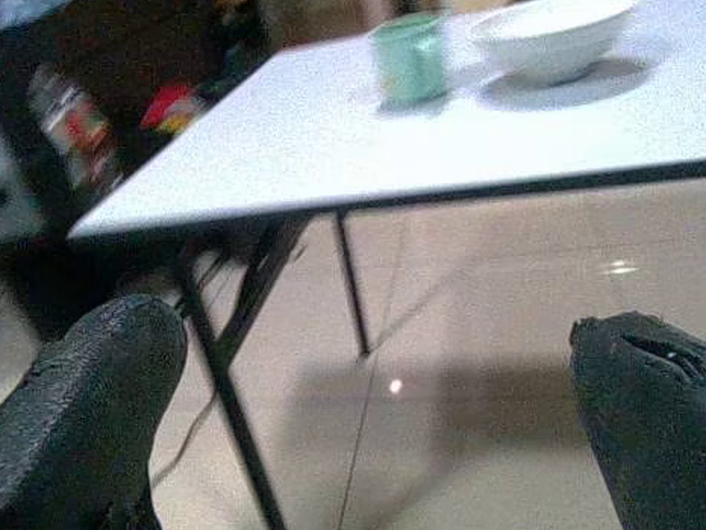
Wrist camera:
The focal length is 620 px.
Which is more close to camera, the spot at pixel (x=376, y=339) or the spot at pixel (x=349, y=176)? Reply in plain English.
The spot at pixel (x=349, y=176).
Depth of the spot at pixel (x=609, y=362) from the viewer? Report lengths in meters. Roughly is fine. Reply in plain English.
0.09 metres.
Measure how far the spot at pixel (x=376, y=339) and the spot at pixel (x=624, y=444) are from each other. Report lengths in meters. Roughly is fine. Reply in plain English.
About 1.23 metres.
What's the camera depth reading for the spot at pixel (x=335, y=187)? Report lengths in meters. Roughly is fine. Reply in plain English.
About 0.52 metres from the camera.
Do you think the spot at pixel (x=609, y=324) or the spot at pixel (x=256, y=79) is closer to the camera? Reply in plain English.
The spot at pixel (x=609, y=324), I think.
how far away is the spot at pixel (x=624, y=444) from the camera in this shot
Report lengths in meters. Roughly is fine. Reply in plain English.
The spot at pixel (x=624, y=444) sits about 0.08 metres away.
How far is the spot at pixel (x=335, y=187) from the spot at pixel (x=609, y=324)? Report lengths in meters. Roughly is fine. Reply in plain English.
About 0.43 metres, straight-line.
